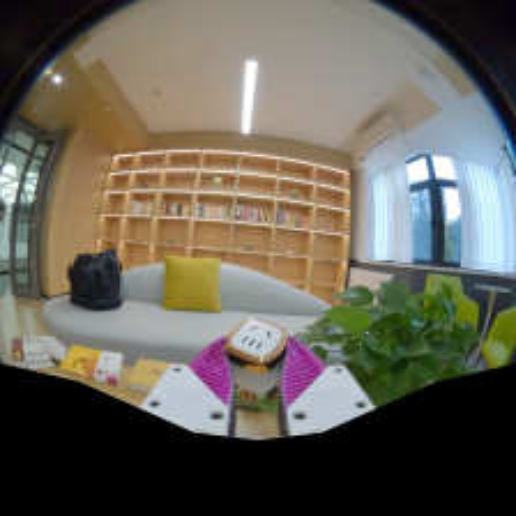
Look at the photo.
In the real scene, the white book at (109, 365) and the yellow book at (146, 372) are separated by 12.0 centimeters, point to point.
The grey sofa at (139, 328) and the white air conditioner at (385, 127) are 288.7 centimeters apart.
